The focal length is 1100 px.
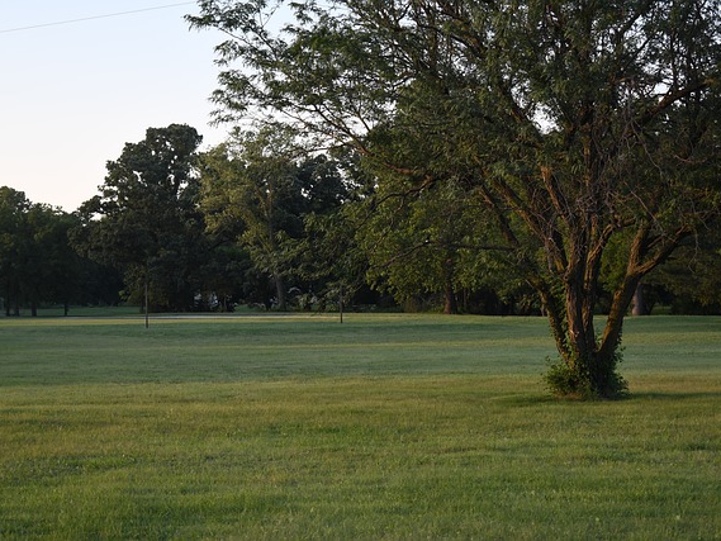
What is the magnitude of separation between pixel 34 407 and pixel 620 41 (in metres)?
11.2

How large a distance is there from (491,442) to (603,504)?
425cm

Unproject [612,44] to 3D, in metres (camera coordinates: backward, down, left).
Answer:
(-16.15, -3.30, -3.69)

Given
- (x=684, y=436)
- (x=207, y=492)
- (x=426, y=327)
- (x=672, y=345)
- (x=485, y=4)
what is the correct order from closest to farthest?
(x=207, y=492)
(x=684, y=436)
(x=485, y=4)
(x=672, y=345)
(x=426, y=327)

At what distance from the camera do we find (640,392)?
21.1m

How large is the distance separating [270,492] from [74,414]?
835cm

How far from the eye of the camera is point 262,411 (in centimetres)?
1806

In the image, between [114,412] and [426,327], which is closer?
[114,412]

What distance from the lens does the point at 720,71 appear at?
15.9 metres

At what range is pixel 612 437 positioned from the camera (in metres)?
13.7

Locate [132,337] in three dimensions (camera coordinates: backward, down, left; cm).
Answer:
(-5469, 333, 1130)

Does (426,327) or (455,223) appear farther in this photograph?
(426,327)

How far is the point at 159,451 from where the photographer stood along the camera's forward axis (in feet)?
41.8

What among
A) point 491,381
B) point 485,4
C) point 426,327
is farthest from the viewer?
point 426,327

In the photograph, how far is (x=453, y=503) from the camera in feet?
30.2

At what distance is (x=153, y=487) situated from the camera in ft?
33.4

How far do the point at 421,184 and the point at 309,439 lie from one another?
5.72 meters

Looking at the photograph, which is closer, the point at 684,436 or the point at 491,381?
the point at 684,436

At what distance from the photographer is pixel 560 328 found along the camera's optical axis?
19123mm

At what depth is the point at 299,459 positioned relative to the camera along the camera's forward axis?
1202 cm

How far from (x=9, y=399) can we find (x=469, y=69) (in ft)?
34.6

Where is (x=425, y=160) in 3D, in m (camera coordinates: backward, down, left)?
(-17.75, -1.77, -1.04)

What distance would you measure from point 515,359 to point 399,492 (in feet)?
84.7
